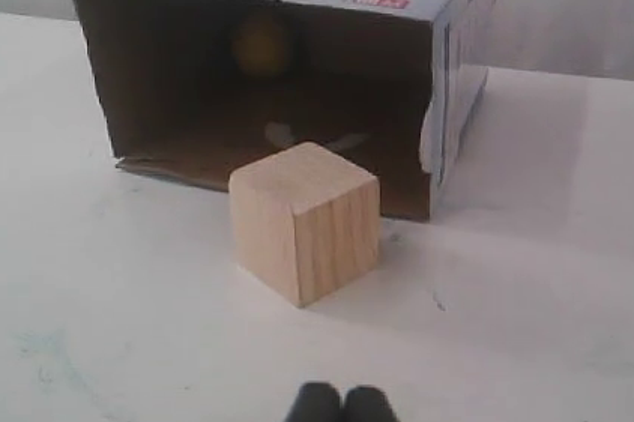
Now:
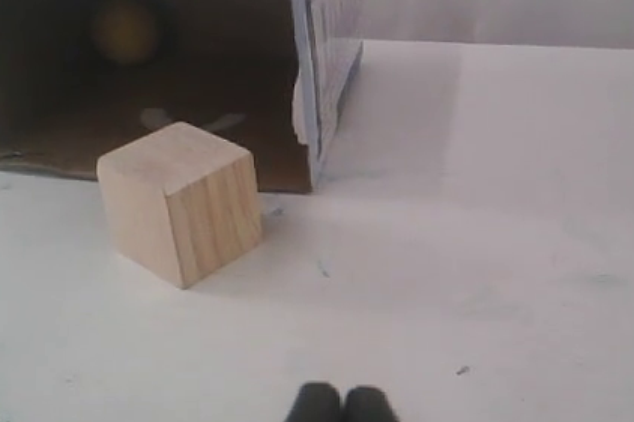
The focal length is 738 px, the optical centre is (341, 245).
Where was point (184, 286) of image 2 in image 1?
[300, 304]
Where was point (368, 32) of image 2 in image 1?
[494, 59]
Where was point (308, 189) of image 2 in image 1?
[426, 218]
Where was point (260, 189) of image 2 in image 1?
[381, 215]
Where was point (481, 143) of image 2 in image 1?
[609, 184]
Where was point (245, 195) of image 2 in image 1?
[367, 220]
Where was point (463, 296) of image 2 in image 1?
[584, 345]
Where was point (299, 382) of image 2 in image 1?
[410, 416]
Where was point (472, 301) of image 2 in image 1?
[594, 351]
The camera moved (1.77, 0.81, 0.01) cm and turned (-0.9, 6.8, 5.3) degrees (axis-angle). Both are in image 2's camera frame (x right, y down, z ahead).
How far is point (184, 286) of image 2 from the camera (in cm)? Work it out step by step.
Match in image 1: (300, 304)
Lens distortion: small
With the camera's turn undone = (300, 304) rotated by (0.9, -6.8, -5.3) degrees = (217, 301)
Disparity in x = 217 − 184 = 33 px
Pixels from centre = 217 − 341 = -124 px
Depth = (focal length × move right − pixels from centre × move ahead) ÷ disparity = (738 × 1.77 − (-124) × 0.01) ÷ 33 = (1306.26 − (-1.24)) ÷ 33 = 1307.5 ÷ 33 = 39.6 cm
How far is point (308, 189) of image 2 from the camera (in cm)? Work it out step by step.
Match in image 1: (426, 218)
Lens distortion: small
With the camera's turn undone = (426, 218) rotated by (0.9, -6.8, -5.3) degrees = (335, 203)
Disparity in x = 335 − 308 = 27 px
Pixels from centre = 335 − 341 = -6 px
Depth = (focal length × move right − pixels from centre × move ahead) ÷ disparity = (738 × 1.77 − (-6) × 0.01) ÷ 27 = (1306.26 − (-0.06)) ÷ 27 = 1306.32 ÷ 27 = 48.4 cm
